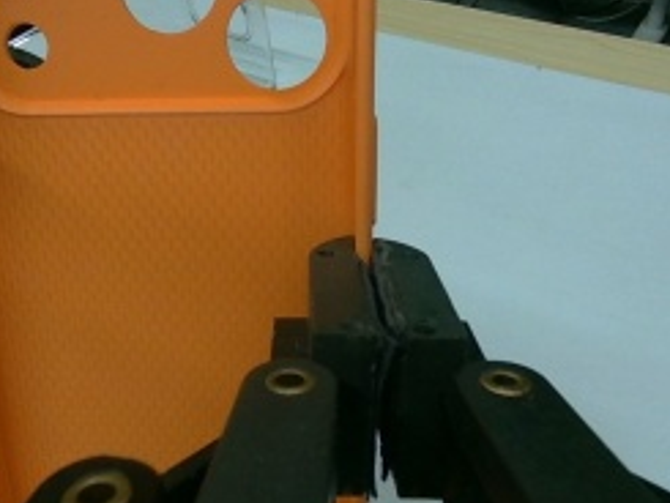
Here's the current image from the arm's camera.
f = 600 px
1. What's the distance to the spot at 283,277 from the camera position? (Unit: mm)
I'd estimate 96 mm.
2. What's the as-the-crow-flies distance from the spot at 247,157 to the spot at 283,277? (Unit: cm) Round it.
About 2 cm, straight-line.
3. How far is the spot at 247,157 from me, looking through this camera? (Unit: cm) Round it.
Approximately 9 cm.
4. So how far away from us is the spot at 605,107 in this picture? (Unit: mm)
Maybe 363 mm.
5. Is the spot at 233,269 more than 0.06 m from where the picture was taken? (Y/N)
Y
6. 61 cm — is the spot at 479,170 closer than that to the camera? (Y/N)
Y
